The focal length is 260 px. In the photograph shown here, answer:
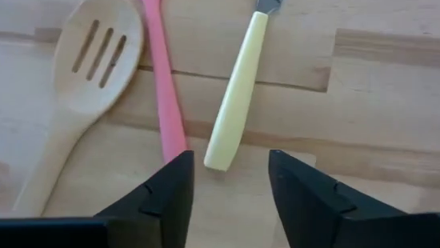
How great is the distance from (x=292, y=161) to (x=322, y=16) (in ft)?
0.40

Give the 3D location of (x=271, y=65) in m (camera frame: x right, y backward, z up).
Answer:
(0.035, -0.180, 0.041)

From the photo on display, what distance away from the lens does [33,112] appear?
0.652ft

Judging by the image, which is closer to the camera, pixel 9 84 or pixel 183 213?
pixel 183 213

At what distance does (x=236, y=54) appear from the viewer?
0.594 ft

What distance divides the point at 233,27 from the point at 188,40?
33 millimetres

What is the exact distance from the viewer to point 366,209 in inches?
2.47

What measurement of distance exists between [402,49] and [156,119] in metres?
0.17

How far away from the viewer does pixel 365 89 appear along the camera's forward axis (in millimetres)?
177

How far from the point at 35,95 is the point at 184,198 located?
7.16 inches

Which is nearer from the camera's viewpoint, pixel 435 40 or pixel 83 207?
pixel 435 40

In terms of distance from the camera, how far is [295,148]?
0.609 feet

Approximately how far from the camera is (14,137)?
203 mm

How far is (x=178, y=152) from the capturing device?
187mm

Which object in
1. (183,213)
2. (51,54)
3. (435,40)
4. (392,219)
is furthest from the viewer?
(51,54)

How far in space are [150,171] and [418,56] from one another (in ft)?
0.66

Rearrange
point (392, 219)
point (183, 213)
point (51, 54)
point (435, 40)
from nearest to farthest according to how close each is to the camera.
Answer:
point (392, 219), point (183, 213), point (435, 40), point (51, 54)

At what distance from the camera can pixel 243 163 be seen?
7.49 inches

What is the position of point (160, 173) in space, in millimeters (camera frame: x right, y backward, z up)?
(-19, -83, -16)

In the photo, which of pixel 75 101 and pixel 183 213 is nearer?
pixel 183 213

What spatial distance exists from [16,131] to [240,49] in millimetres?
187

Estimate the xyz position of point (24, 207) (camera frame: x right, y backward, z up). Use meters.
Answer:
(-0.161, -0.209, -0.068)

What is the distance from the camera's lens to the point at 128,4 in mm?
178
